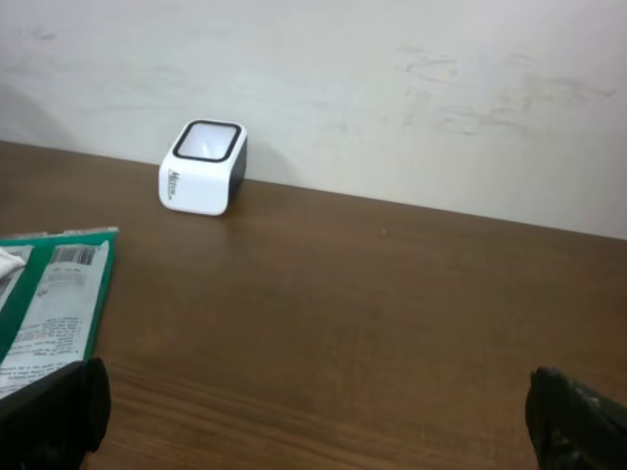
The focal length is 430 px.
> find the forward offset of the barcode from the fingertips along the approach axis
A) 16 cm
B) 30 cm
B
